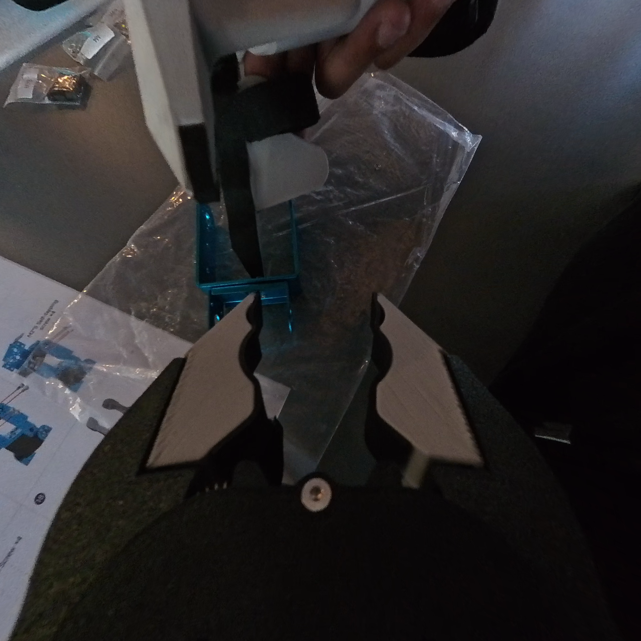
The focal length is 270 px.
distance camera to the printed instruction sheet near column 38, row 364 ... 157 mm
measured depth of the spot at column 185, row 487 ... 56 mm
camera distance the spot at column 502, row 82 minus the spot at column 625, row 476 ... 109 mm
depth at the spot at column 555, row 60 ... 228 mm
viewer distance to the spot at column 185, row 230 ... 182 mm
